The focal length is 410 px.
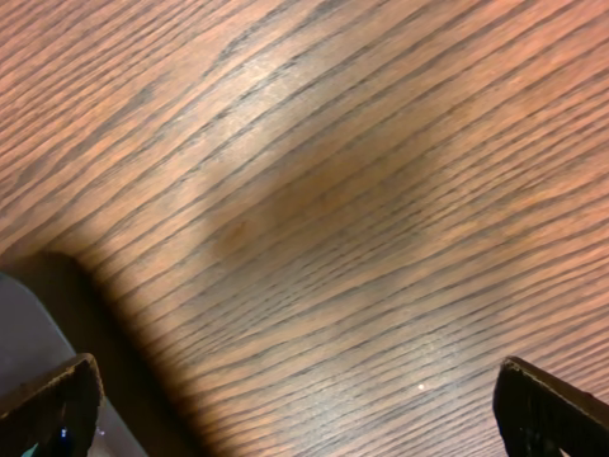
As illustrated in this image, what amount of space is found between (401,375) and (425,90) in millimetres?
133

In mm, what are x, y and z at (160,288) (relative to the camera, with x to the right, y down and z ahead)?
(-68, 28, 192)

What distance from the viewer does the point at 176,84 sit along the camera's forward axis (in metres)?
0.17

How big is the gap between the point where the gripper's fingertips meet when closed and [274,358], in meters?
0.11

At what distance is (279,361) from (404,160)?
0.11 meters

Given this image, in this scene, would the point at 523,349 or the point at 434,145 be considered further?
the point at 523,349

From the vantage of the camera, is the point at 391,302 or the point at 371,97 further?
the point at 391,302

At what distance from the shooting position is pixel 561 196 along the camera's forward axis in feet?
0.59

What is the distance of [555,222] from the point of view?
0.603ft

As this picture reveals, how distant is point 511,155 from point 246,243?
0.398 ft

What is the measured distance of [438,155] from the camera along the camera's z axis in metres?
0.18

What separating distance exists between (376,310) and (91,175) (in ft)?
0.47

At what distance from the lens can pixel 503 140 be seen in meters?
0.17

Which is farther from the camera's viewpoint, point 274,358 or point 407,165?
point 274,358

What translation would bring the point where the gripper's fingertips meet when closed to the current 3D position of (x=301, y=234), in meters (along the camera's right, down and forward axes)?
(0.001, -0.032, 0.091)

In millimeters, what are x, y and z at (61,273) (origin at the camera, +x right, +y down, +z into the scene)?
(-104, 19, 174)

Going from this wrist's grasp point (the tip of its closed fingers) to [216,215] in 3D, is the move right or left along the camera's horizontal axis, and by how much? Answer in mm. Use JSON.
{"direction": "left", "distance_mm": 37}

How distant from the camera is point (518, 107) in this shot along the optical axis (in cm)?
17.2

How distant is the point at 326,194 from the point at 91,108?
0.350 feet

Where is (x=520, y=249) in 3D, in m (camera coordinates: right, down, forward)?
(0.098, 0.009, 0.187)

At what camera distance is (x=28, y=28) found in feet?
0.54

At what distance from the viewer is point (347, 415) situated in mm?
208

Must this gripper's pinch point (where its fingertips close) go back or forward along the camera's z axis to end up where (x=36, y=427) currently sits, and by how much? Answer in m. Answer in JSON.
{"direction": "back", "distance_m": 0.023}

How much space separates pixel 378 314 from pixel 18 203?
0.566 ft

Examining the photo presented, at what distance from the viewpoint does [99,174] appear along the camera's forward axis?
179mm
